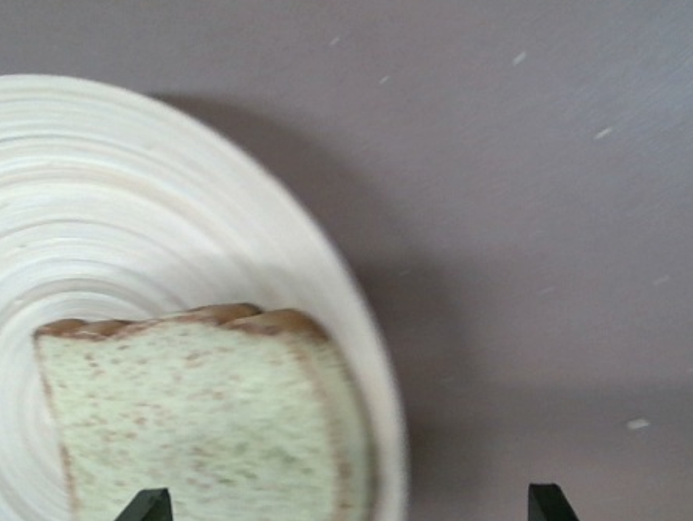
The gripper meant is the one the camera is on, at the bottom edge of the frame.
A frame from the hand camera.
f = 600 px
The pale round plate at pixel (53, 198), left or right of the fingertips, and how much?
Left by 4.9 in.
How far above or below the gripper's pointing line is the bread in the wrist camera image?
Up by 0.2 in.
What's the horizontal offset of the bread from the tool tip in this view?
Left by 1.9 in.
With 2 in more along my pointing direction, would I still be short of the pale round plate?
Yes.
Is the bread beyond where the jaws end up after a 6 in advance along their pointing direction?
No.
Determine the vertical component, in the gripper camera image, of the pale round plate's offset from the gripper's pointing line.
Up by 3.2 in.
